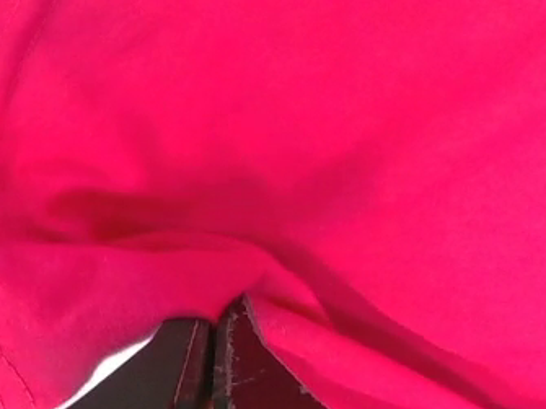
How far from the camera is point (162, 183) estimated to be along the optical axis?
0.500 ft

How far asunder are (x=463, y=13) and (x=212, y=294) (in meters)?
0.083

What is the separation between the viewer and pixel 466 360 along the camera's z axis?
177 millimetres

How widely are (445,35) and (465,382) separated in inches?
3.83

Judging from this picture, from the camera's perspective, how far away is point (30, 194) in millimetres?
150

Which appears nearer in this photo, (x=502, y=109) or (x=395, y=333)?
(x=502, y=109)

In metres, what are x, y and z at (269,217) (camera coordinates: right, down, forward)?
(-0.001, 0.003, 0.158)

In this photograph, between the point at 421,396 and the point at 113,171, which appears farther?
the point at 421,396

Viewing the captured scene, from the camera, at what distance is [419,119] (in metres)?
0.148

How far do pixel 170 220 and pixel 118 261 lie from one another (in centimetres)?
1.7

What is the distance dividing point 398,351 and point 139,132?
9.1 centimetres

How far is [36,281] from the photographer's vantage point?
0.150 m

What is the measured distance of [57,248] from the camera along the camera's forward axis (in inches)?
5.89

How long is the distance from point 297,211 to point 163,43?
0.051m

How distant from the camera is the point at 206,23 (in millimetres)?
138

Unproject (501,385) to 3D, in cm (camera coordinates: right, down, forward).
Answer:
(6.4, 5.1, 18.1)

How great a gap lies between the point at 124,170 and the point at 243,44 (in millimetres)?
41

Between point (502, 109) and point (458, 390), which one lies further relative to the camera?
point (458, 390)

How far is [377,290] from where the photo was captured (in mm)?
167

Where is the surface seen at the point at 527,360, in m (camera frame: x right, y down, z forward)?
(0.070, 0.043, 0.178)

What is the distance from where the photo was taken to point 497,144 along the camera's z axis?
5.93 inches
